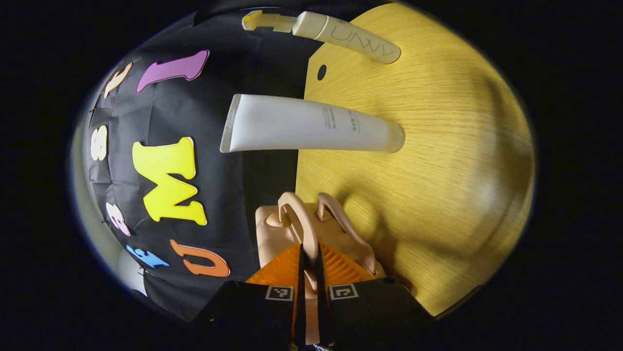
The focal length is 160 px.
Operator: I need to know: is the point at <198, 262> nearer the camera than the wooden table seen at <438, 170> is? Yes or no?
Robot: No
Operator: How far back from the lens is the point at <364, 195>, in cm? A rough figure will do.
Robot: Approx. 23 centimeters
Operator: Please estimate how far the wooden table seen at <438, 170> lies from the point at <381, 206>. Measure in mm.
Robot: Approx. 97 millimeters
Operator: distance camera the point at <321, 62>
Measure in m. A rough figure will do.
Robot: Approx. 0.32 meters
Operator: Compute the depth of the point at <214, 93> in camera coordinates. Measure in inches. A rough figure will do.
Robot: Approx. 13 inches
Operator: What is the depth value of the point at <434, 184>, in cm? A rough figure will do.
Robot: Approx. 12 centimeters
